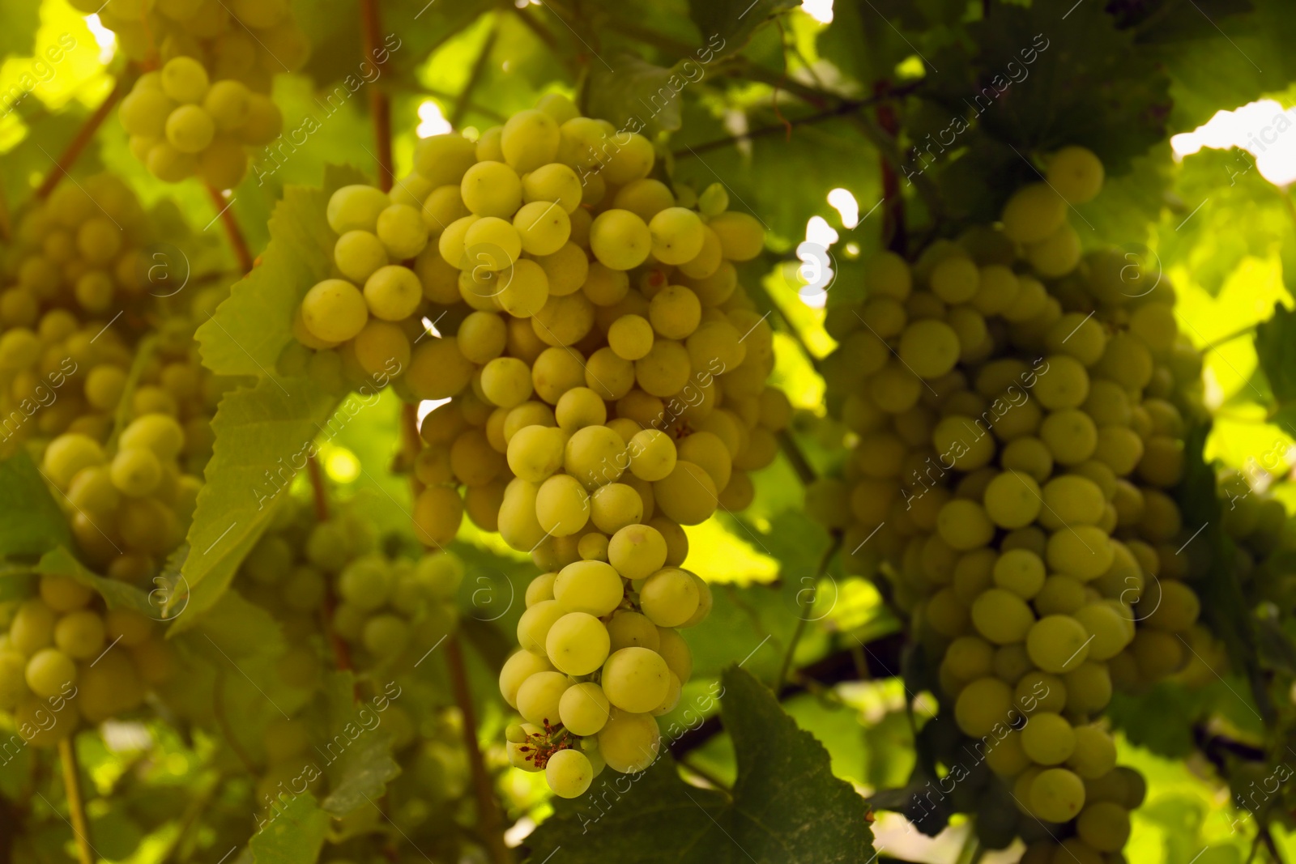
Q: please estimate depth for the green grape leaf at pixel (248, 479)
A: 36 cm
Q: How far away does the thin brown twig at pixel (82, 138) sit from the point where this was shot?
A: 51 cm
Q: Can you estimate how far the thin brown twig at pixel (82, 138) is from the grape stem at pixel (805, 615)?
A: 32 cm
